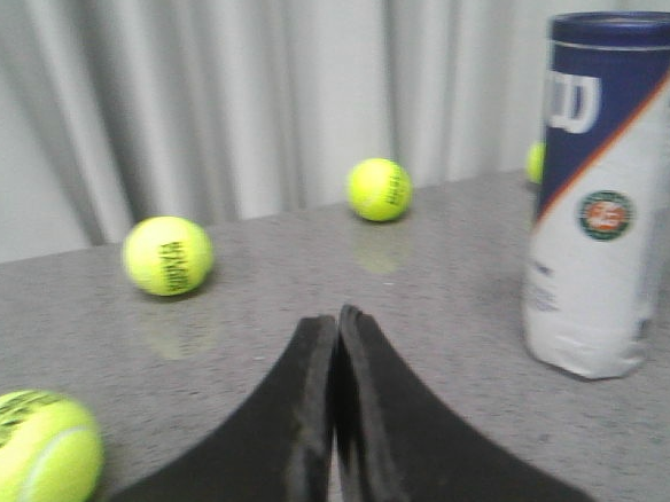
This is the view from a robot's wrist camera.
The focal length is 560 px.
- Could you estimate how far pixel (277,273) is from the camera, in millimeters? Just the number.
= 511
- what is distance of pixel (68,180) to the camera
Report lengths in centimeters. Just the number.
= 56.4
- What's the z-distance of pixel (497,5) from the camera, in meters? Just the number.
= 0.627
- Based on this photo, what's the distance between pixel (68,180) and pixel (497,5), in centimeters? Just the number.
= 50.0
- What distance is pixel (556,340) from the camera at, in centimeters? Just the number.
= 35.3
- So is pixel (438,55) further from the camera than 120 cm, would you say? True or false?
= False
